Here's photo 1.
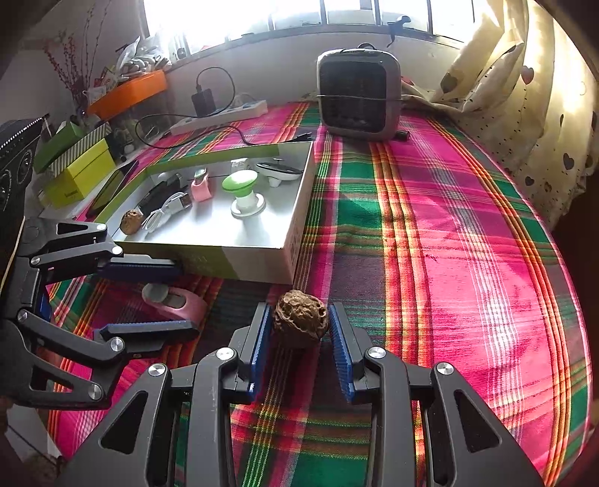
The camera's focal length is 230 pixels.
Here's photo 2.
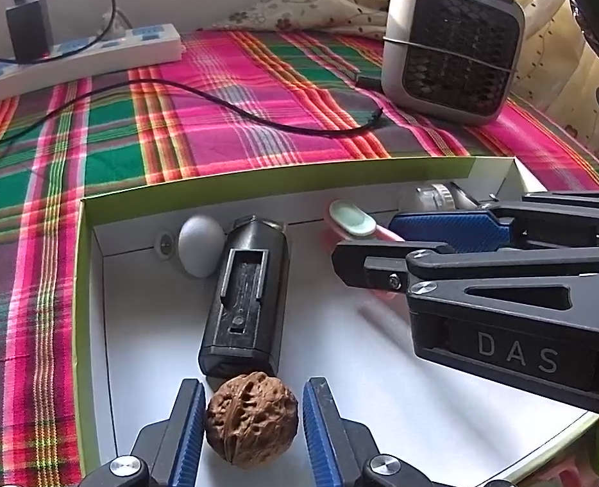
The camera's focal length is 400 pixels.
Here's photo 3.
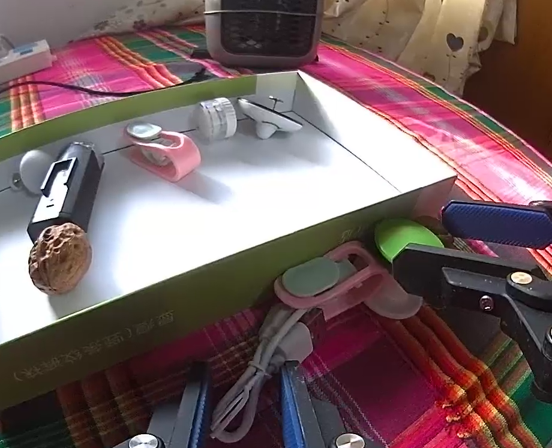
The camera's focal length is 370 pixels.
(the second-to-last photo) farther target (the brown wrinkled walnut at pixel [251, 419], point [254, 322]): point [254, 322]
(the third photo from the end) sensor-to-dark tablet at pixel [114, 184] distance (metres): 0.320
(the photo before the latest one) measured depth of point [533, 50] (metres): 0.631
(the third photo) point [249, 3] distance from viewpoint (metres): 0.313
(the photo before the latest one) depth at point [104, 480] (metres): 0.062
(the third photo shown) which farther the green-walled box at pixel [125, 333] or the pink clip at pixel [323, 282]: pink clip
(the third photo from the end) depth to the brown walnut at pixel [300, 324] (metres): 0.102
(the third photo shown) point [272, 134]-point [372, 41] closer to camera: point [272, 134]
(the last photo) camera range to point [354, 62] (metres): 0.444
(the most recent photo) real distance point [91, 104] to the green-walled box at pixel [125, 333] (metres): 0.235
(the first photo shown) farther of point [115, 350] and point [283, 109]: point [283, 109]
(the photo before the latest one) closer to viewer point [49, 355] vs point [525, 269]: point [525, 269]
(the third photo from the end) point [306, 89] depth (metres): 0.494
